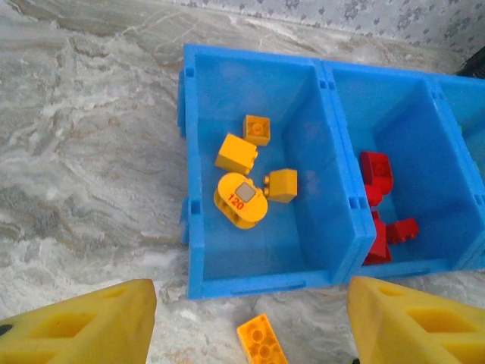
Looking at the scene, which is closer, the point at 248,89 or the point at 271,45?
the point at 248,89

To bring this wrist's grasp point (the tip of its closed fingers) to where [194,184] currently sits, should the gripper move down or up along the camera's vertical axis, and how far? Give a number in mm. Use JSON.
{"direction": "up", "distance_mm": 33}

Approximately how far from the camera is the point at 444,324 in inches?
2.71

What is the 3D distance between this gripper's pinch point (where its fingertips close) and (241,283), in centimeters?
19.1

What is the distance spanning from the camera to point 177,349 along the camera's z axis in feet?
0.949

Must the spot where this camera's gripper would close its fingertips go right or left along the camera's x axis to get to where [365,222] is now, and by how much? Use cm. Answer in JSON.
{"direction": "right", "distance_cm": 10.6}

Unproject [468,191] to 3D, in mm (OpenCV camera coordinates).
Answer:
(240, 9, 318)

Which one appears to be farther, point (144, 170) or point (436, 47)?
point (436, 47)

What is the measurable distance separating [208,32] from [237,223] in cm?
31.5

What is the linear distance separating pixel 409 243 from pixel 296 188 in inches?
6.93

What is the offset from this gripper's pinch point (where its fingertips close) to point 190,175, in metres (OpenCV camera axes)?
(-0.047, -0.041, 0.150)

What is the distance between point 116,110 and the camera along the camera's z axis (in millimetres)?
374

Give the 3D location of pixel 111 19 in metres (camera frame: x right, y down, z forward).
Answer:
(-0.196, -0.237, 0.429)

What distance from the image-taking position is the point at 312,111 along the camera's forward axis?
0.336 meters

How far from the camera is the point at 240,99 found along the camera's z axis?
365 millimetres

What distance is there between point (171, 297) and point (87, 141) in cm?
20.4

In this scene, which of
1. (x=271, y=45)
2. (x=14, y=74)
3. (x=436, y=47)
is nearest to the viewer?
(x=14, y=74)

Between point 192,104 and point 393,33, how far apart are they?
520 mm

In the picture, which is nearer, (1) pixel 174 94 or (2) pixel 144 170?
(2) pixel 144 170

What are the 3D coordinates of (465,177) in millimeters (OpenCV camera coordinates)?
(239, -5, 322)

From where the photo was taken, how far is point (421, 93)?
373mm

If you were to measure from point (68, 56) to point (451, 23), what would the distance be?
681 millimetres

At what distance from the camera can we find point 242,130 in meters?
0.399

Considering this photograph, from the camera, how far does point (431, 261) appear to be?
13.07 inches

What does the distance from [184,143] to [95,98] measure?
125 millimetres

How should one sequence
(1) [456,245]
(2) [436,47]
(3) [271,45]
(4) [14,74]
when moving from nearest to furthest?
(1) [456,245]
(4) [14,74]
(3) [271,45]
(2) [436,47]

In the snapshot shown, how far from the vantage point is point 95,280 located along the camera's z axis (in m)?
0.295
